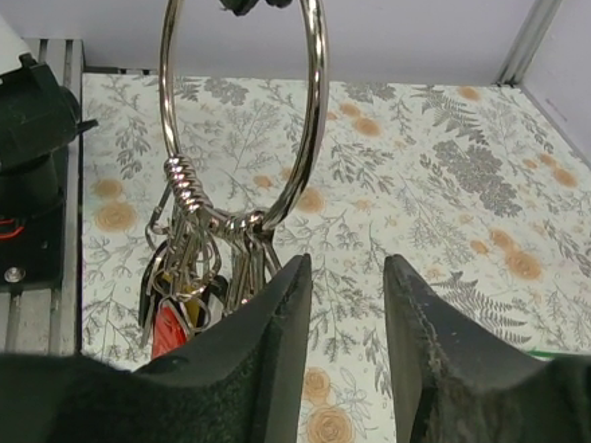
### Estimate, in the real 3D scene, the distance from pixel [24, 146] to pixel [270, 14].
45.2 centimetres

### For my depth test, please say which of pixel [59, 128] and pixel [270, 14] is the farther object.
pixel [270, 14]

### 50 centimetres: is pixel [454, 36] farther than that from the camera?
yes

